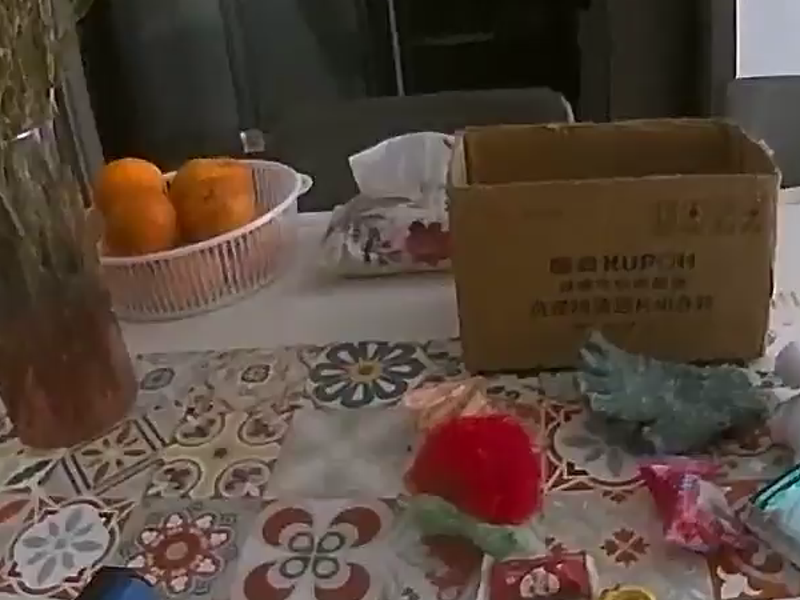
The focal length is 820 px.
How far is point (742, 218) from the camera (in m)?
0.542
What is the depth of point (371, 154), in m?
0.764
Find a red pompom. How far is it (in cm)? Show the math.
Position in the image: (482, 467)
Endpoints: (424, 437), (541, 488)
Size in pixels = sqrt((541 - 424)^2 + (488 - 437)^2) = 128 px
Real size: about 7.2 cm
Distance = focal length * real size / size in pixels = 820 * 7.2 / 128 = 46.1 cm
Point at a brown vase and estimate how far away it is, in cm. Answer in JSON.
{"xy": [15, 226], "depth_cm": 49.9}
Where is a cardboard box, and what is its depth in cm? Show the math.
Position in the image: (638, 232)
Endpoints: (453, 250), (774, 238)
Size in pixels = sqrt((774 - 453)^2 + (250 - 238)^2) = 321 px
Real size: about 22.5 cm
Distance = focal length * real size / size in pixels = 820 * 22.5 / 321 = 57.5 cm
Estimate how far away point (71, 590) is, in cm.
45.2
